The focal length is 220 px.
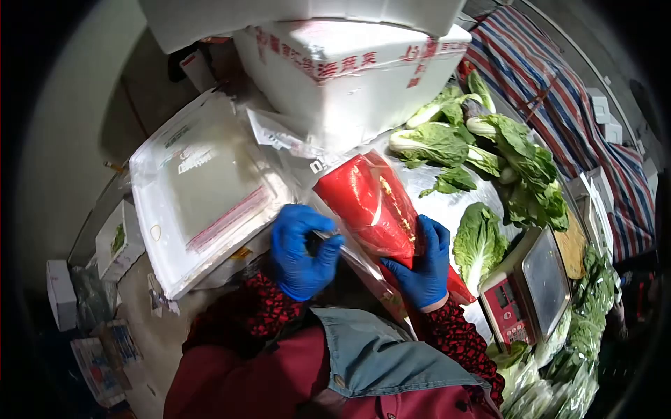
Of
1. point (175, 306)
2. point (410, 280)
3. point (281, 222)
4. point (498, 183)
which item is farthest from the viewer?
point (175, 306)

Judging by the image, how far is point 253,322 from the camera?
0.255 metres

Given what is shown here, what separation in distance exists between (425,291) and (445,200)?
0.361 metres

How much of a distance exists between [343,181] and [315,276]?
0.427ft

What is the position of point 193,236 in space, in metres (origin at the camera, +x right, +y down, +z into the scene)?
(-0.403, 0.038, 0.472)

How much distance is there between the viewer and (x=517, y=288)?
1.414 feet

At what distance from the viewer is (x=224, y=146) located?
0.534m

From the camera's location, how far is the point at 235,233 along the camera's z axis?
0.465 metres

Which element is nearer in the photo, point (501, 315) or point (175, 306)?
point (501, 315)

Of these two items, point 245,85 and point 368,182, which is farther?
point 245,85

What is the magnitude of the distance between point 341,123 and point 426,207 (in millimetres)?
311

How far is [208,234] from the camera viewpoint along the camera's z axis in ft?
1.552

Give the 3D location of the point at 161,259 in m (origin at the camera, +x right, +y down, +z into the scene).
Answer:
(-0.517, 0.105, 0.439)

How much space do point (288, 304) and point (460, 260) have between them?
0.468m

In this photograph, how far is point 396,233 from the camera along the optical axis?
300 mm

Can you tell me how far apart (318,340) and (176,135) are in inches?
30.45

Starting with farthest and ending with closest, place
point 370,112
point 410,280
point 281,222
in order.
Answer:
1. point 370,112
2. point 410,280
3. point 281,222

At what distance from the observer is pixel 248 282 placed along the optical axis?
0.272m

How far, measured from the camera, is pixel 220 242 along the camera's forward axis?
1.502 feet

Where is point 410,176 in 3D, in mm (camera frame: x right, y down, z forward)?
(187, -130, 576)

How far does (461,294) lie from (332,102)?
0.401 metres

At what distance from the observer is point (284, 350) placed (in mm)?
210
